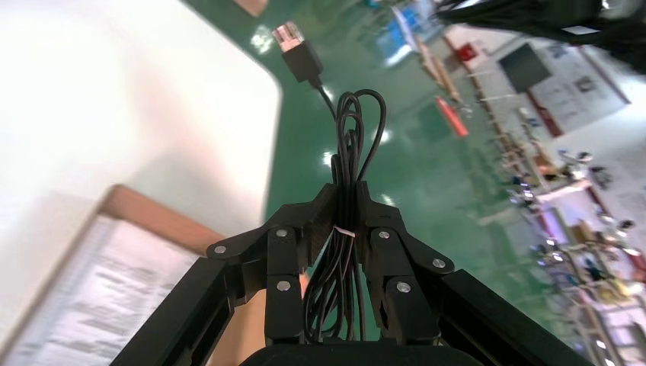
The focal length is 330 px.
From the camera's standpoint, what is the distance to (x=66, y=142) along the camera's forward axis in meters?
0.345

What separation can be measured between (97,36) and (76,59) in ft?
0.168

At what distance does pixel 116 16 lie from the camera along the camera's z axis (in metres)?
0.451

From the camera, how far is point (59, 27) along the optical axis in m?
0.392

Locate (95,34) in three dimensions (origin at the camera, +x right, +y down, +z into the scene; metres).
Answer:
(-0.292, -0.194, 0.419)

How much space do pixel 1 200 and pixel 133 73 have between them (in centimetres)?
21.7

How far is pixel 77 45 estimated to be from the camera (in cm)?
39.7

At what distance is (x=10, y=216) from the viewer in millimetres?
289

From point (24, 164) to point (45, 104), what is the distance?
7.5 centimetres

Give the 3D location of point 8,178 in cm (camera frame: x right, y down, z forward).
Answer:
(-28.8, -0.8, 30.0)

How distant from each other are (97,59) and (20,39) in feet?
0.228

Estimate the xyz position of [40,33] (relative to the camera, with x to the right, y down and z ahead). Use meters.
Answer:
(-0.324, -0.174, 0.375)

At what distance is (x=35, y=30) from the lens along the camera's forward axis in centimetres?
37.3

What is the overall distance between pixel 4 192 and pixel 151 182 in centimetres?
12.4

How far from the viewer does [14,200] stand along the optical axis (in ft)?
0.972

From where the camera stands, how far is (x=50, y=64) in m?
0.368

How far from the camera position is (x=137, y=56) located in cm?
44.6
